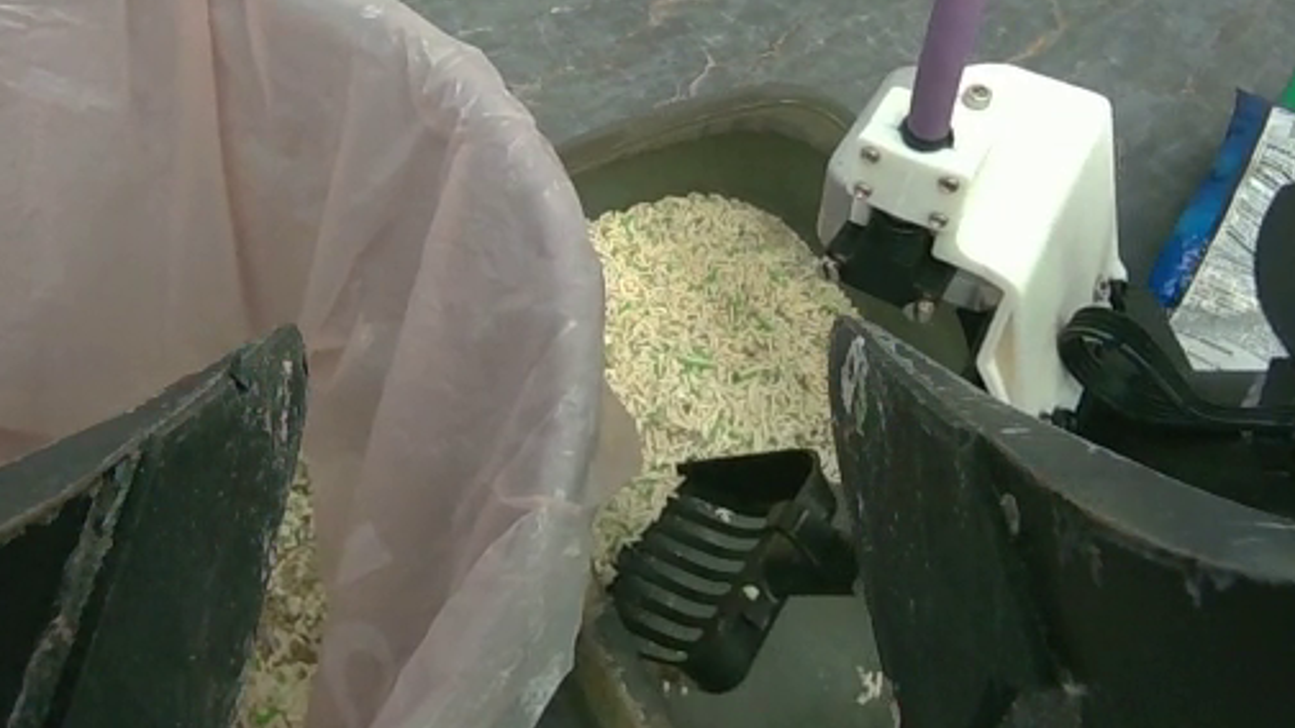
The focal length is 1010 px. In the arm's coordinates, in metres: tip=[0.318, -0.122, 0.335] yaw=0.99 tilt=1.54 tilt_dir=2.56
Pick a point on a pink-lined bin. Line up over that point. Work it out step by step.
Pink-lined bin: pixel (129, 170)
Spot straight below the gripper: (545, 496)
Error right in the image ≈ -0.128 m
Error up in the image ≈ 0.130 m
Image right, in the arm's axes = (cos(yaw), sin(yaw)) = (cos(0.99), sin(0.99)) = (0.549, 0.836)
Image up, in the arm's axes = (-sin(yaw), cos(yaw)) = (-0.836, 0.549)
Move = error right × image right + error up × image up = -0.128 × (0.549, 0.836) + 0.130 × (-0.836, 0.549) = (-0.179, -0.036) m
Target = tip + move = (0.318, -0.122) + (-0.179, -0.036) = (0.139, -0.158) m
Distance to move = √((-0.179)² + (-0.036)²) = 0.183 m
Lined up before the move (within 0.02 m)? 0.183 ≥ 0.02, so no
